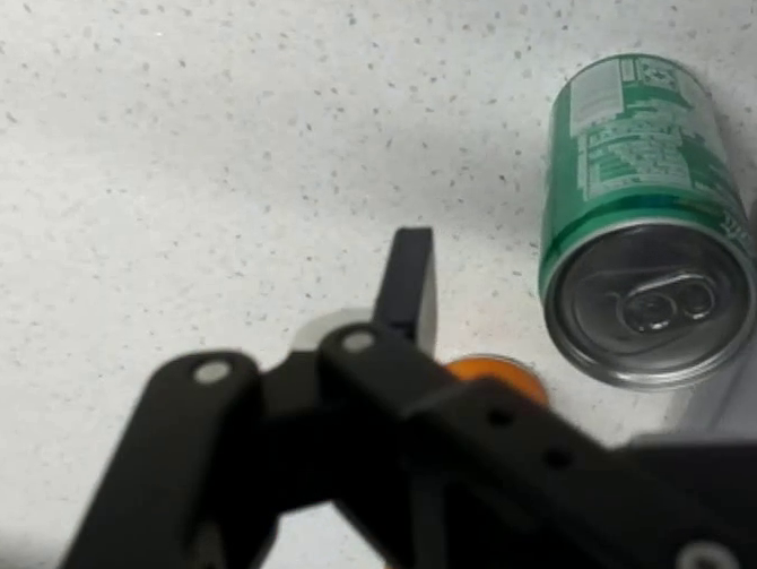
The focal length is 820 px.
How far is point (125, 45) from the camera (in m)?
0.29
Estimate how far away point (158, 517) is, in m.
0.08
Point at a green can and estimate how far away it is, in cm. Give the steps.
Location: (636, 144)
Edges: (542, 221), (748, 221)
Size in the image = 748 - 542 = 206 px
Actual size: about 5.2 cm
Distance = focal length * actual size / size in the image = 820 * 5.2 / 206 = 20.7 cm
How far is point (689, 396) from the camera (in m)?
0.36
